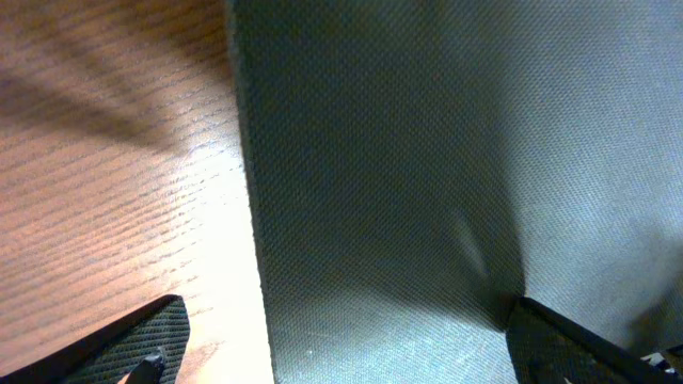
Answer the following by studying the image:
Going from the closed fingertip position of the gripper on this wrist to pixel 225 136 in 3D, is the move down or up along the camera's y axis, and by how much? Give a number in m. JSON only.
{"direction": "up", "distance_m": 0.056}

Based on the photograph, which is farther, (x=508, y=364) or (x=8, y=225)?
(x=8, y=225)

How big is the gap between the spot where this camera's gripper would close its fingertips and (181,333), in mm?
45

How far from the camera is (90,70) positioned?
0.373 feet

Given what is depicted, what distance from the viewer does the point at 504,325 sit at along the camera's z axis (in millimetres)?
98

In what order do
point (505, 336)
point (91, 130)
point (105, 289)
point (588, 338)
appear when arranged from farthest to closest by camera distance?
point (105, 289), point (91, 130), point (505, 336), point (588, 338)

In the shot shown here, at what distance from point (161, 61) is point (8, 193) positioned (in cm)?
7.3

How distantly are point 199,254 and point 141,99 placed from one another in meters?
0.069

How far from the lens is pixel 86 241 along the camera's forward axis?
0.137 meters

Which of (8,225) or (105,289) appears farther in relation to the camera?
(105,289)

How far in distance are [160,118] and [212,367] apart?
135mm

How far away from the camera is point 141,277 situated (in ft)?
0.494

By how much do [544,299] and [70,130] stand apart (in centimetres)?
16.4

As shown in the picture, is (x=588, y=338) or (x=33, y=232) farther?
(x=33, y=232)

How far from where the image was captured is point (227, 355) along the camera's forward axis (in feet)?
0.605

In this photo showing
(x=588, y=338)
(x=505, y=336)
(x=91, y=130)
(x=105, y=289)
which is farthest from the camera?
(x=105, y=289)

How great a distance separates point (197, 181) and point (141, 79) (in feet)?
0.139

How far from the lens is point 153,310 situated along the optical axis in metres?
0.083

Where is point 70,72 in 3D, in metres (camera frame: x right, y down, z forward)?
(-0.090, -0.040, 0.112)

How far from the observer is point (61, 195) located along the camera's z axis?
0.127 metres

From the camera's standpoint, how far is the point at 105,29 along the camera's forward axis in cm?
11.0

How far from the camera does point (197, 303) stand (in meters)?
0.165

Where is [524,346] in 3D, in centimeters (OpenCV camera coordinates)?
(4.5, 3.8, 8.5)

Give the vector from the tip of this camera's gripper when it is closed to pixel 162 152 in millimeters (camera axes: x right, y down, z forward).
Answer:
(-68, -49, 36)

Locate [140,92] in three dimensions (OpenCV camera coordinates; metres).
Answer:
(-0.072, -0.035, 0.121)

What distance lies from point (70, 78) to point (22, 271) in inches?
3.17

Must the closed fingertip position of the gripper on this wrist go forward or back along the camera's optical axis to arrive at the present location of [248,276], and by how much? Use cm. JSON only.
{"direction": "forward", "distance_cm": 7.2}
